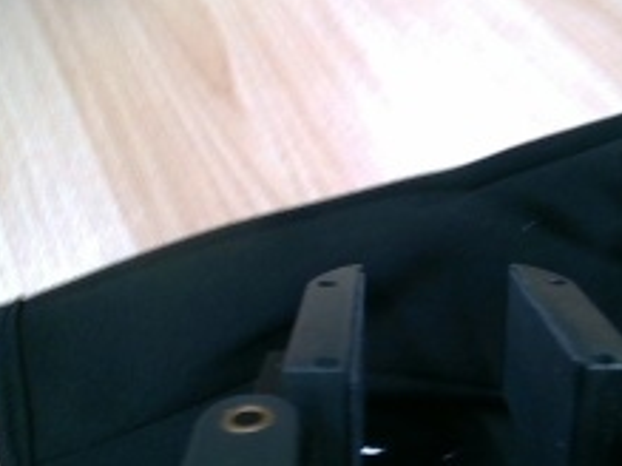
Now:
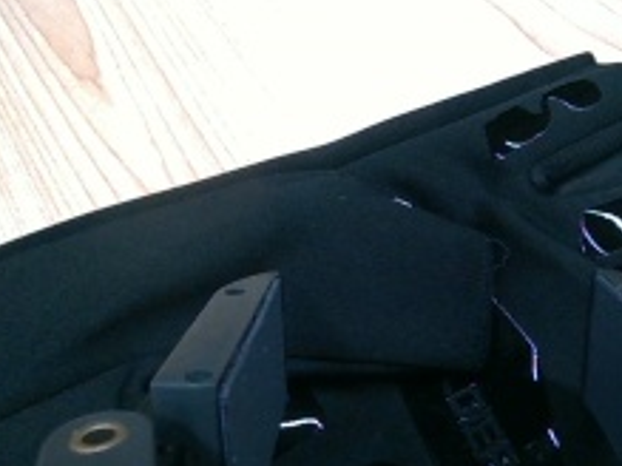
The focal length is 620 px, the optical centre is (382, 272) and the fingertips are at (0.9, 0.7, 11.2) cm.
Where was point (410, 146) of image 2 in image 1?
[548, 171]
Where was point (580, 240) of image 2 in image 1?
out of view
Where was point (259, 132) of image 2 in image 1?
[389, 151]
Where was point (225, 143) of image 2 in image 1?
[356, 160]
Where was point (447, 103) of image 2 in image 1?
[586, 129]
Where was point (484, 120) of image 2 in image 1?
out of view
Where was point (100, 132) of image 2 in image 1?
[235, 143]
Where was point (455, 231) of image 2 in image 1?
[595, 263]
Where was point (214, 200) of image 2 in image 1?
[353, 217]
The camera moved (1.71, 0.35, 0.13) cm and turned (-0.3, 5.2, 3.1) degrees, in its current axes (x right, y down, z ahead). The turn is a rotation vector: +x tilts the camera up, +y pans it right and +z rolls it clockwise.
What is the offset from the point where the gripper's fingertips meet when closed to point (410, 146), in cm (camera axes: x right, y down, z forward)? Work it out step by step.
Match in image 1: (548, 171)
Lens distortion: small
Corrected for the turn = (548, 171) rotated by (0.3, -5.2, -3.1) degrees = (483, 162)
Shift in x = 483 - 410 = 73 px
Pixels from centre = 483 - 382 = 101 px
Depth = (focal length * move right - pixels from centre * move ahead) / shift = (620 * 1.71 - 101 * 0.13) / 73 = (1060.2 - 13.13) / 73 = 1047.07 / 73 = 14.3 cm
Right of the camera = (x - centre x) * depth / focal length = (410 - 382) * 14.3 / 620 = 0.6 cm
Down from the camera = (y - centre y) * depth / focal length = (146 - 272) * 14.3 / 620 = -2.9 cm
Offset = (right, down, depth) - fingertips = (0.6, -2.9, 14.3) - (0.9, 0.7, 11.2) = (-0.3, -3.6, 3.1) cm
Between the fingers? no
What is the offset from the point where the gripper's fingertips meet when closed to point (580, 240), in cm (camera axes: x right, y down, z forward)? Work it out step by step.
Match in image 1: out of view, so can't triangulate
Estimated depth: about 12.2 cm
Right of the camera = (x - centre x) * depth / focal length = (580 - 382) * 12.2 / 620 = 3.9 cm
Down from the camera = (y - centre y) * depth / focal length = (240 - 272) * 12.2 / 620 = -0.6 cm
Offset = (right, down, depth) - fingertips = (3.9, -0.6, 12.2) - (0.9, 0.7, 11.2) = (3.0, -1.3, 1.0) cm
Between the fingers? maybe
